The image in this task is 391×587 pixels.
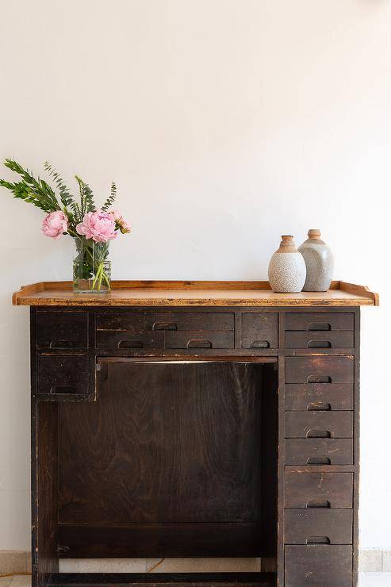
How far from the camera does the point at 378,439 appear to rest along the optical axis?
7.82 ft

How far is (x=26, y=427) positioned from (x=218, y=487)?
0.84 meters

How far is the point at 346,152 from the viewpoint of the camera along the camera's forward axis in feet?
7.70

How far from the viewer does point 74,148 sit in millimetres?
2312

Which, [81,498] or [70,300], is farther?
[81,498]

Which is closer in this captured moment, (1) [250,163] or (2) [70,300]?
(2) [70,300]

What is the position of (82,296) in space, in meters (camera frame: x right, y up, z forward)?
(-0.40, -0.01, 2.02)

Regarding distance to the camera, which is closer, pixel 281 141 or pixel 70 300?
pixel 70 300

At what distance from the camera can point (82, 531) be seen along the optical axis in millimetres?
2373

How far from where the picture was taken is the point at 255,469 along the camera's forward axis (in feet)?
7.82

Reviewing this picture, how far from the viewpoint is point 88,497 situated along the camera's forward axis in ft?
7.77

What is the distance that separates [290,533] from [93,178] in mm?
1538

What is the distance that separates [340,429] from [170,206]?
1.09 metres

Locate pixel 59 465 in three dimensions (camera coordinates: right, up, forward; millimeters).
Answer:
(-564, -710, 2355)

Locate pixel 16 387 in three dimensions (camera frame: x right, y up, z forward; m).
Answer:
(-0.74, -0.39, 2.36)

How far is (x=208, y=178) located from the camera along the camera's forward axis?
7.66 feet

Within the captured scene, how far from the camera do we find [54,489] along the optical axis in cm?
229

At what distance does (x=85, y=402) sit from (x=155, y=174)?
99 cm

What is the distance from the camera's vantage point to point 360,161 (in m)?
2.35

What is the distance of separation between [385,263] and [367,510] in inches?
40.9

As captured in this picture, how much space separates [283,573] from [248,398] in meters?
0.67
